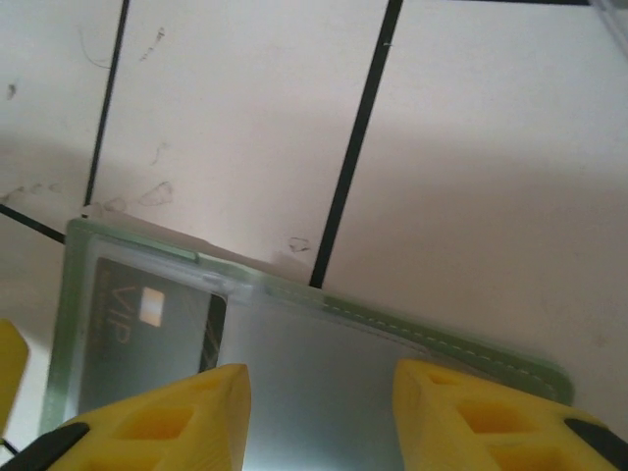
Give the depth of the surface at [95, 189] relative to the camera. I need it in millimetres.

145 millimetres, roughly.

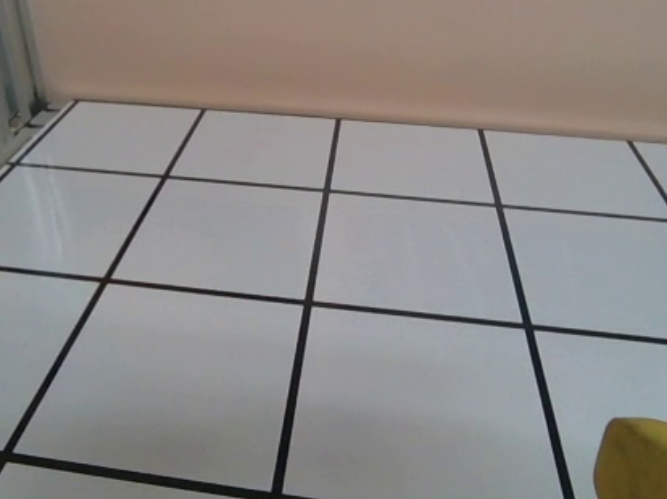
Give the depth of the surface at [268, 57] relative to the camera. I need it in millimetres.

476 millimetres, roughly.

